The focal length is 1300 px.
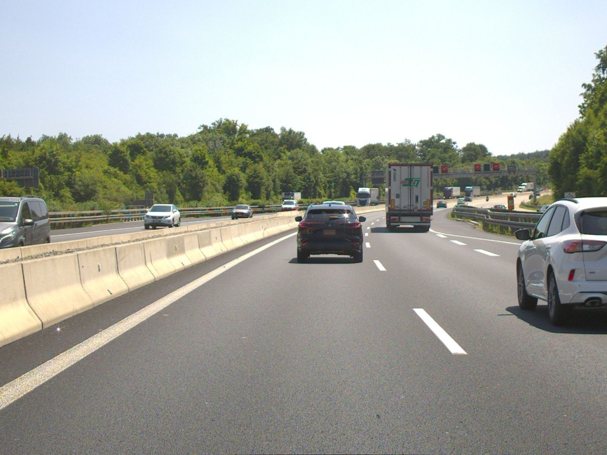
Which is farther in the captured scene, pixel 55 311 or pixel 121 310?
pixel 121 310

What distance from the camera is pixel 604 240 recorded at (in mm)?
14947

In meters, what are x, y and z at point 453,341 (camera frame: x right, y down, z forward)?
(1.69, 1.28, 14.66)

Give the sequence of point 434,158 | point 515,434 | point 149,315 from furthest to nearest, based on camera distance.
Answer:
point 434,158 → point 149,315 → point 515,434

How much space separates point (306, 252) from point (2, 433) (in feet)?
84.2

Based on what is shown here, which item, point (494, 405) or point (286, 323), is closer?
point (494, 405)

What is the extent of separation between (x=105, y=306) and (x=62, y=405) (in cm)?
942

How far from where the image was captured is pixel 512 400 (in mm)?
10215

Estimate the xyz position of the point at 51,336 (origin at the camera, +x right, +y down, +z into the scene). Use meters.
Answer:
(-2.90, 1.24, 15.02)

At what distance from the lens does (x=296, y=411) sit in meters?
9.79

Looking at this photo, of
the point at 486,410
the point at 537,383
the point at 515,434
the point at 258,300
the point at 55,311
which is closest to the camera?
the point at 515,434

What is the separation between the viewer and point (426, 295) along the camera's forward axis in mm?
22123

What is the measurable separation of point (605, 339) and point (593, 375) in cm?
317

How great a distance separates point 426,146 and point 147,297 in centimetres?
5387

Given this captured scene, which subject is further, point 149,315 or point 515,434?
point 149,315

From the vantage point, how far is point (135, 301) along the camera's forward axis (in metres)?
20.6

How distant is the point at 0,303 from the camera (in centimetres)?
1413

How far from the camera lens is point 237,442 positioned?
8.36 meters

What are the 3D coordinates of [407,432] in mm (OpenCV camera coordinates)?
(699, 1376, 8757)

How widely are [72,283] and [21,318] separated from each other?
10.8 feet

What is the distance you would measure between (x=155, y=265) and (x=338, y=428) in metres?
17.4

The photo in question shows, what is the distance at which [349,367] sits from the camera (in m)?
12.4

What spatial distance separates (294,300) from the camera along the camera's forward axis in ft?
68.8
